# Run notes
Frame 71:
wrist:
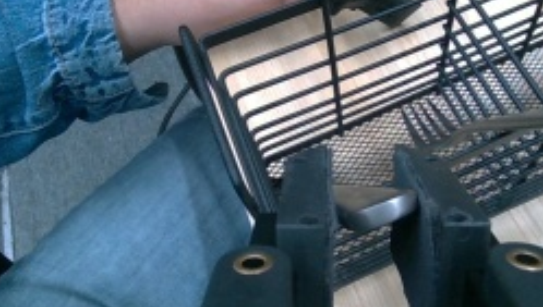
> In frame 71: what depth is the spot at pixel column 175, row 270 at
38.1 centimetres
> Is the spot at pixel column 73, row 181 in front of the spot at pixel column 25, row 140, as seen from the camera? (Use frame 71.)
no
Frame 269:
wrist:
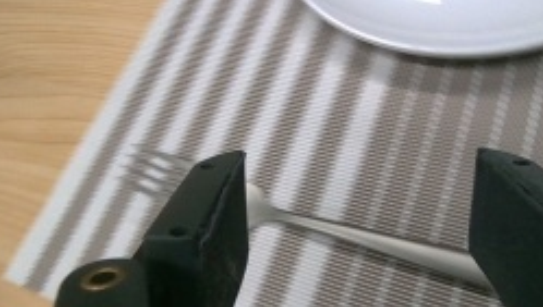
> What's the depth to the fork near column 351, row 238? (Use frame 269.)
18.5 centimetres
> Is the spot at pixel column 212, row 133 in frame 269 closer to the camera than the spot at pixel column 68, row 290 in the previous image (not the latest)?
yes
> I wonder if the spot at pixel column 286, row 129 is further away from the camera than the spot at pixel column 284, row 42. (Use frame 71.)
no
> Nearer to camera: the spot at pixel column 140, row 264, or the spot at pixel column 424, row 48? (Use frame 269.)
the spot at pixel column 140, row 264
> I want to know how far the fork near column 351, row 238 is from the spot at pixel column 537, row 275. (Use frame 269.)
11.4 centimetres
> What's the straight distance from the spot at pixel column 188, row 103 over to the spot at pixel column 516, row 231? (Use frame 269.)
19.3 centimetres
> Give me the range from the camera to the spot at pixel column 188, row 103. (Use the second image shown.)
24.8 centimetres
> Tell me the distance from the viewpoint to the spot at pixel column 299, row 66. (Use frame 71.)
32.2 centimetres
